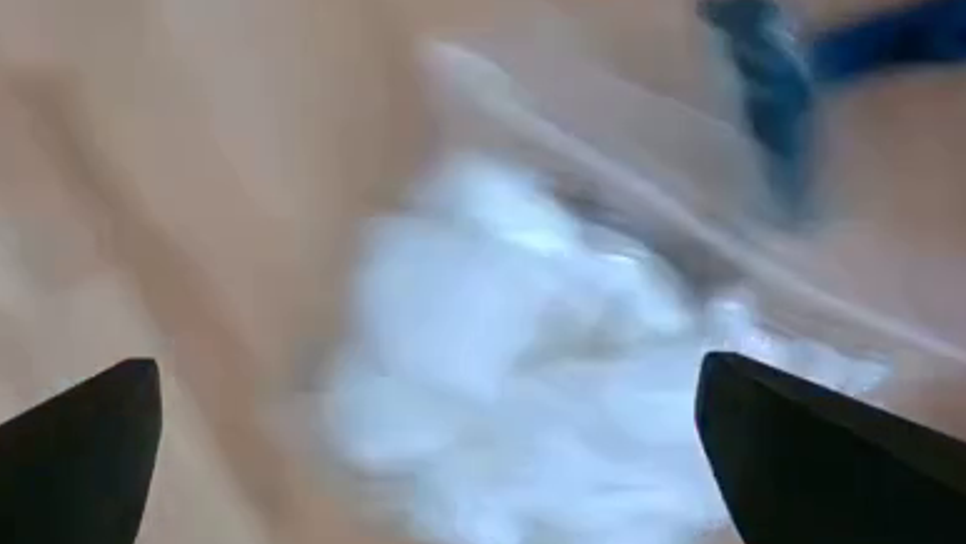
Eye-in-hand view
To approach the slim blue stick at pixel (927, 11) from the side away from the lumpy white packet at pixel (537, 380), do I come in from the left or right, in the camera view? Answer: Right.
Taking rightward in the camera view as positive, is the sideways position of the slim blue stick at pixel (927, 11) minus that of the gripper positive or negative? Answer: Positive.
